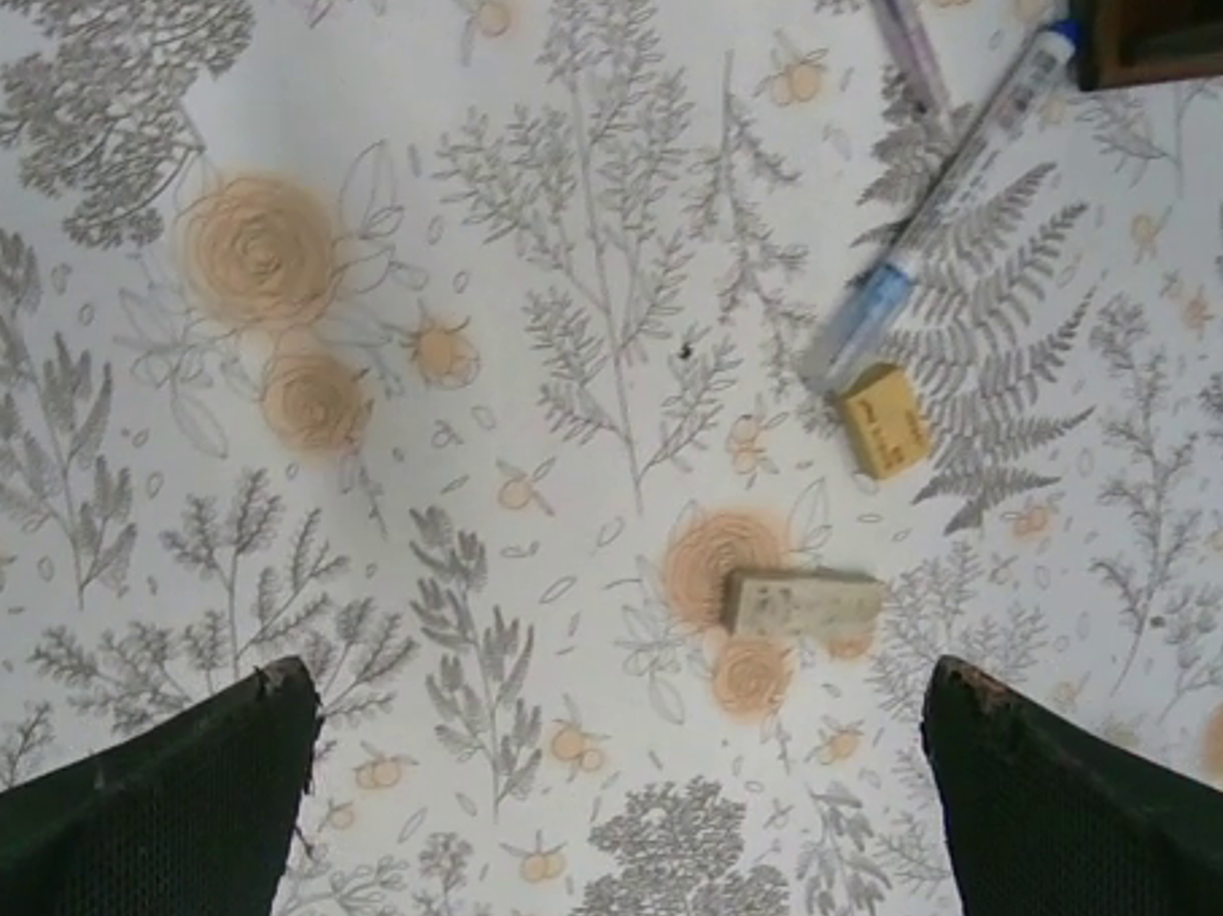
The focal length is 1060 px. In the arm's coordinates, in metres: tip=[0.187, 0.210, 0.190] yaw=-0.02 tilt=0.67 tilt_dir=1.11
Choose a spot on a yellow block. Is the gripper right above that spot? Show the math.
Yellow block: pixel (882, 416)
Spot straight below the gripper: (431, 451)
Offset right in the picture ≈ 0.142 m
Offset up in the picture ≈ 0.005 m
Picture right, in the arm's axes = (cos(yaw), sin(yaw)) = (cos(-0.02), sin(-0.02)) = (1.000, -0.020)
Picture up, in the arm's axes = (-sin(yaw), cos(yaw)) = (0.020, 1.000)
Move = offset right × picture right + offset up × picture up = 0.142 × (1.000, -0.020) + 0.005 × (0.020, 1.000) = (0.142, 0.002) m
New position = tip + move = (0.187, 0.210) + (0.142, 0.002) = (0.329, 0.212) m
Length of the move = √(0.142² + 0.002²) = 0.142 m
Lined up (within 0.02 m)? 0.142 ≥ 0.02, so no
